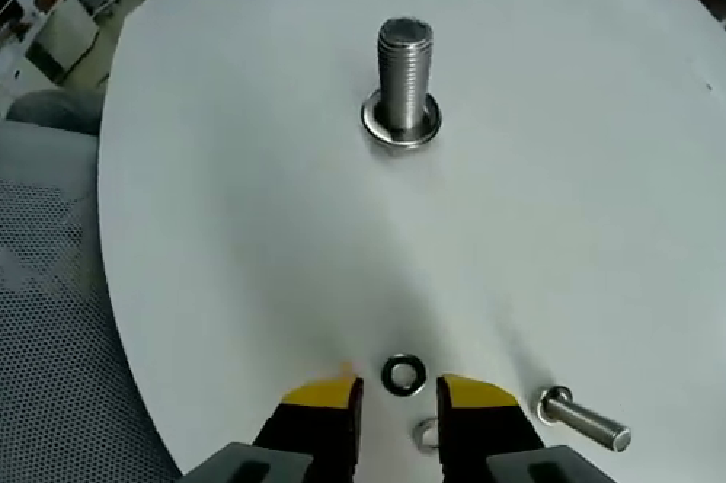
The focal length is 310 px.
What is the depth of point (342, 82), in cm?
15.9
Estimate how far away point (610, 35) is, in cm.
17.5
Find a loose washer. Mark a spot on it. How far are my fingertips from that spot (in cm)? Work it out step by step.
Where the fingertips would meet: at (410, 368), depth: about 12.8 cm
Loose washer: at (403, 374), depth: about 12.5 cm
Forward = object depth - fingertip depth = 12.5 - 12.8 = -0.3 cm
Right of the fingertips: about -0.3 cm
Down from the fingertips: about 0.2 cm
Straight-line distance = sqrt(forward^2 + right^2 + down^2) = sqrt((-0.3)^2 + (-0.3)^2 + 0.2^2) = 0.5 cm
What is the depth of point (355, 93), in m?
0.157
